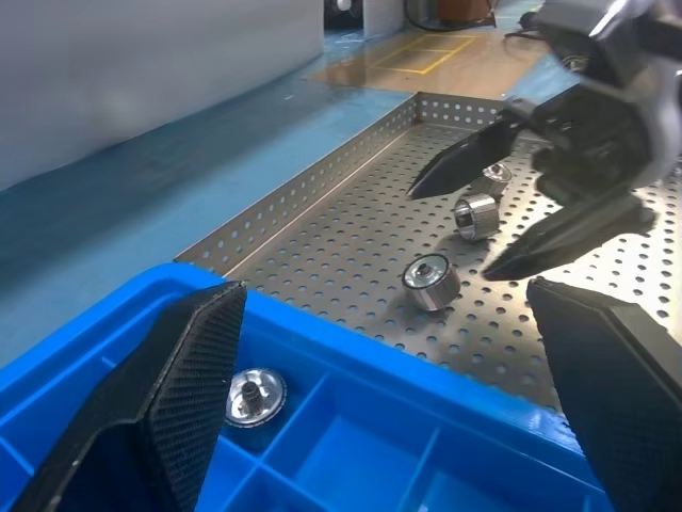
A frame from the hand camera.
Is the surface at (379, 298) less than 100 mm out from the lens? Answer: no
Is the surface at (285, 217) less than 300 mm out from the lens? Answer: no
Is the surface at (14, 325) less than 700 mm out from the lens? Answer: yes
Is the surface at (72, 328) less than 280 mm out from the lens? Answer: yes
